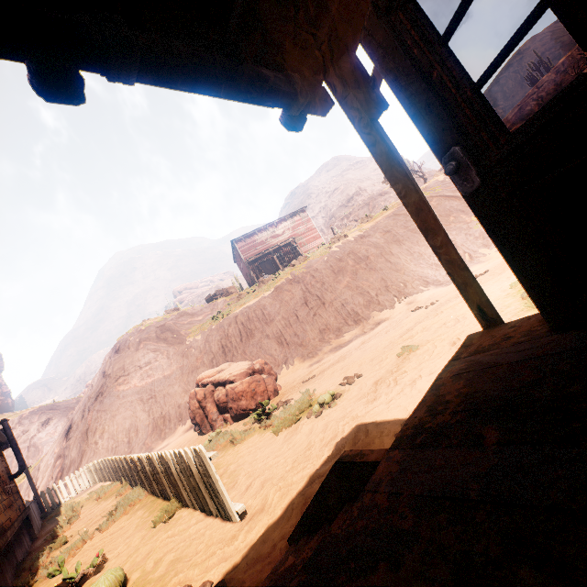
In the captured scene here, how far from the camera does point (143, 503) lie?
21.7ft

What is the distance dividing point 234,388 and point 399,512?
9322 millimetres

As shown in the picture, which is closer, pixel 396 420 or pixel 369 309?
pixel 396 420

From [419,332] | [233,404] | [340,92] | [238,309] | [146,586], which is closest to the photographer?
[340,92]

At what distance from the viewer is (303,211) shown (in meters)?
36.9

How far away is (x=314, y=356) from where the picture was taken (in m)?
14.2

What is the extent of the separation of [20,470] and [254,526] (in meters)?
10.6

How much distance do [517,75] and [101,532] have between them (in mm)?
113581

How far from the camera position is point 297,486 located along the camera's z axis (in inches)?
147

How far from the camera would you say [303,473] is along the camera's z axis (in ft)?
13.0

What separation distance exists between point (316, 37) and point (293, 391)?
8897 mm

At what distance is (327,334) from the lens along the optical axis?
608 inches

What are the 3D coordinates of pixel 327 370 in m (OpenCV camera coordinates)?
(1.15, 2.56, 9.81)

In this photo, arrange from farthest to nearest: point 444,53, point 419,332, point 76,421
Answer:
1. point 76,421
2. point 419,332
3. point 444,53

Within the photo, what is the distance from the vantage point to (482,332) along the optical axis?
7.68 ft

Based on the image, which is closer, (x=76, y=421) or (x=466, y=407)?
(x=466, y=407)

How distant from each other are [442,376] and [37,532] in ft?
47.1

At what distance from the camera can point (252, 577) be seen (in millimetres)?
2656

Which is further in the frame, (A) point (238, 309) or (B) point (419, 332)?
(A) point (238, 309)

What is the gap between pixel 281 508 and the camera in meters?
3.48

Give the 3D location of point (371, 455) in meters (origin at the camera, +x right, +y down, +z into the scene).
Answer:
(0.44, 0.91, 1.66)

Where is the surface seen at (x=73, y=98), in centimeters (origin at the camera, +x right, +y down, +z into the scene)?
(-124, -110, 165)

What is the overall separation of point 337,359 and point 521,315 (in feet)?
21.8
